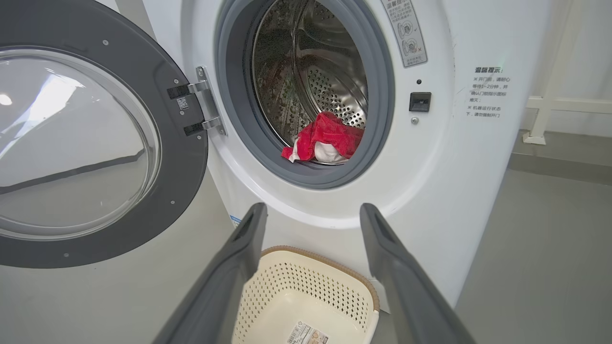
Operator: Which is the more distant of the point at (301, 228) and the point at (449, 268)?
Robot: Of the point at (301, 228) and the point at (449, 268), the camera is farther from the point at (301, 228).
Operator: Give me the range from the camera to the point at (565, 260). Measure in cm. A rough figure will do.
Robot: Looking through the camera, the point at (565, 260) is about 57 cm away.
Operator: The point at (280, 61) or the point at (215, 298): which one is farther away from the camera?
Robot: Of the point at (280, 61) and the point at (215, 298), the one farther from the camera is the point at (280, 61).
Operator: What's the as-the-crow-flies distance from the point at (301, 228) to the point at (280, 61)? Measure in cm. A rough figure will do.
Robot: The actual distance between the point at (301, 228) and the point at (280, 61) is close to 51 cm.
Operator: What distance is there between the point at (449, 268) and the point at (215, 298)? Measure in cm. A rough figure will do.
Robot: Between the point at (449, 268) and the point at (215, 298), the distance is 38 cm.
